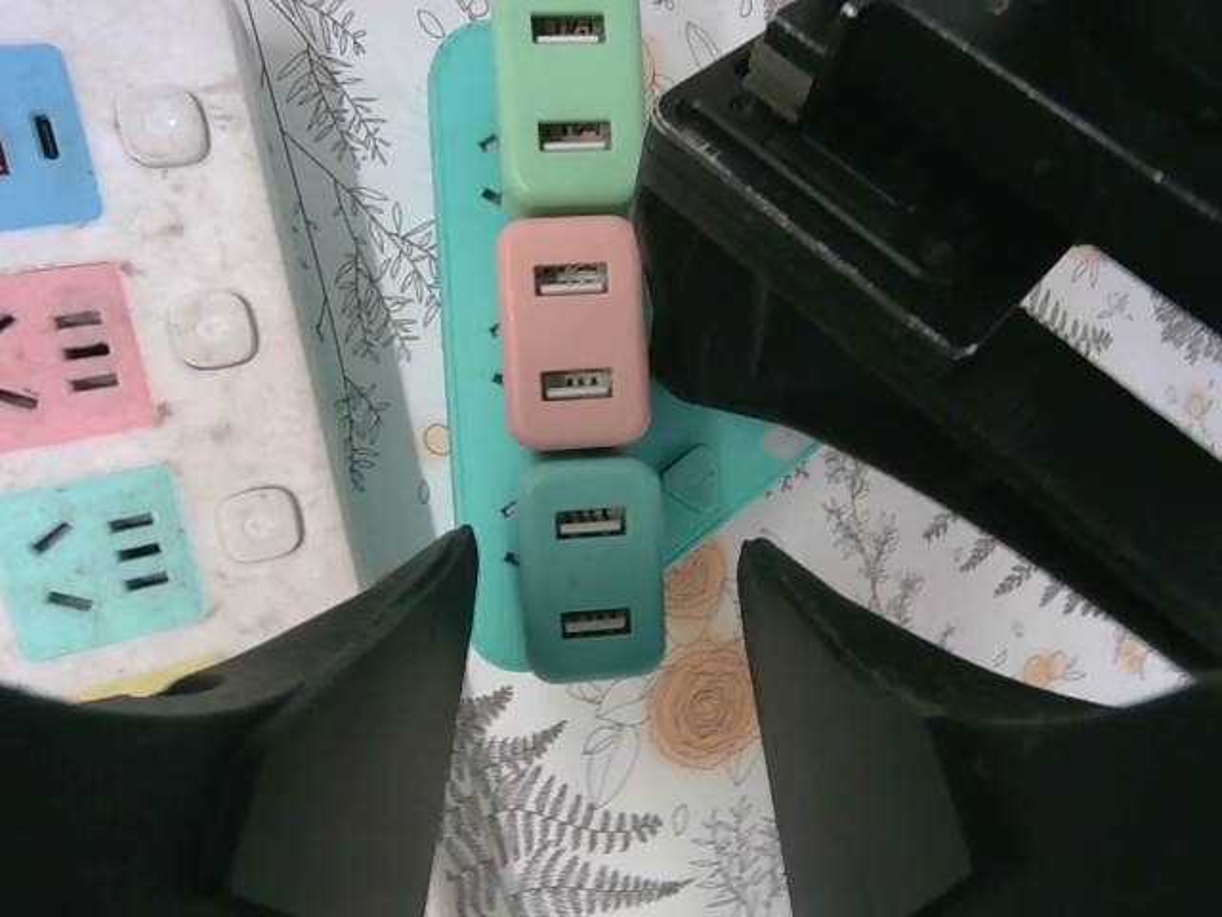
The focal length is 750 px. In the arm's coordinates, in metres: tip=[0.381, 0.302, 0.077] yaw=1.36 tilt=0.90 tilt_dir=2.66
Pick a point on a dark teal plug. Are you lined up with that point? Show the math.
Dark teal plug: at (592, 553)
Spot straight below the gripper: (606, 552)
Error right in the image ≈ -0.007 m
Error up in the image ≈ 0.003 m
Image right, in the arm's axes = (cos(yaw), sin(yaw)) = (cos(1.36), sin(1.36)) = (0.209, 0.978)
Image up, in the arm's axes = (-sin(yaw), cos(yaw)) = (-0.978, 0.209)
Move = error right × image right + error up × image up = -0.007 × (0.209, 0.978) + 0.003 × (-0.978, 0.209) = (-0.004, -0.006) m
Goal = tip + move = (0.381, 0.302) + (-0.004, -0.006) = (0.377, 0.296) m
Distance to move = √((-0.004)² + (-0.006)²) = 0.007 m
Lined up (within 0.02 m)? 0.007 < 0.02, so yes
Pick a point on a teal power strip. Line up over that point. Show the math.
Teal power strip: at (718, 459)
Spot straight below the gripper: (606, 552)
Error right in the image ≈ 0.035 m
Error up in the image ≈ 0.019 m
Image right, in the arm's axes = (cos(yaw), sin(yaw)) = (cos(1.36), sin(1.36)) = (0.209, 0.978)
Image up, in the arm's axes = (-sin(yaw), cos(yaw)) = (-0.978, 0.209)
Move = error right × image right + error up × image up = 0.035 × (0.209, 0.978) + 0.019 × (-0.978, 0.209) = (-0.011, 0.038) m
Goal = tip + move = (0.381, 0.302) + (-0.011, 0.038) = (0.370, 0.340) m
Distance to move = √((-0.011)² + 0.038²) = 0.040 m
Lined up already (within 0.02 m)? 0.040 ≥ 0.02, so no
